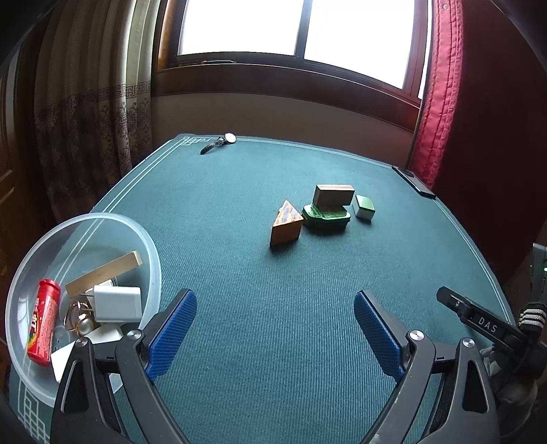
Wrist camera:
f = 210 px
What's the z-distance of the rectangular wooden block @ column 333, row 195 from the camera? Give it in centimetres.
27.9cm
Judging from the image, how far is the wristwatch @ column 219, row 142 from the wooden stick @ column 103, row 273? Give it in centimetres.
40.1cm
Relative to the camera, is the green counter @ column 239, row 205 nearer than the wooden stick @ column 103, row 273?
no
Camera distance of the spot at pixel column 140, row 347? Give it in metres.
0.061m
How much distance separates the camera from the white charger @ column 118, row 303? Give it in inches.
5.0in
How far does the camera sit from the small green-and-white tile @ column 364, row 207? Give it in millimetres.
304mm
